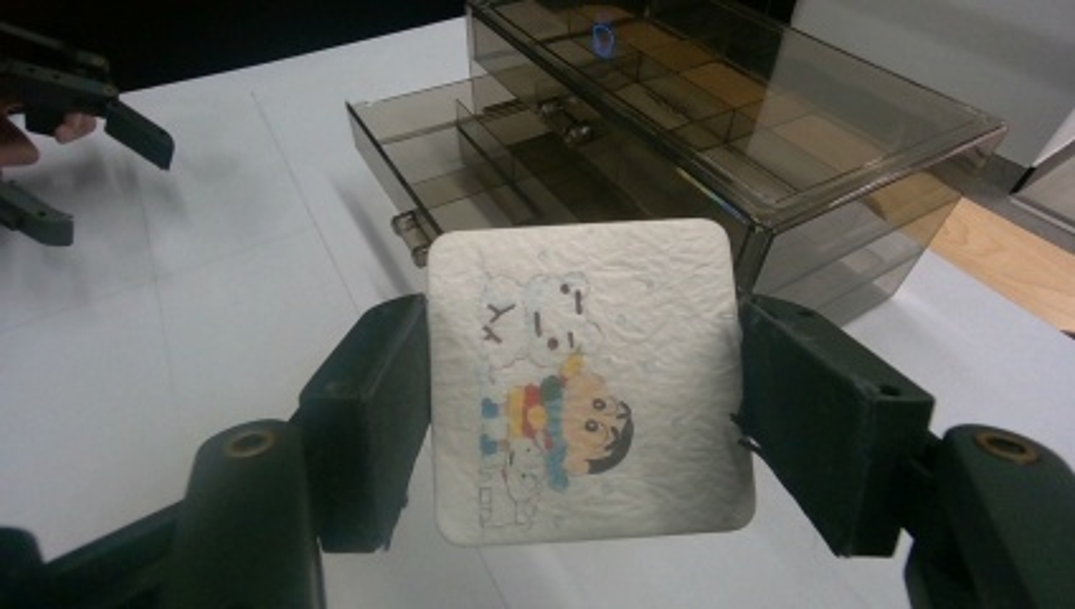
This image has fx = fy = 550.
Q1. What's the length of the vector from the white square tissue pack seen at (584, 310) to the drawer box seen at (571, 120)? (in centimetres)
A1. It's about 17.8 centimetres.

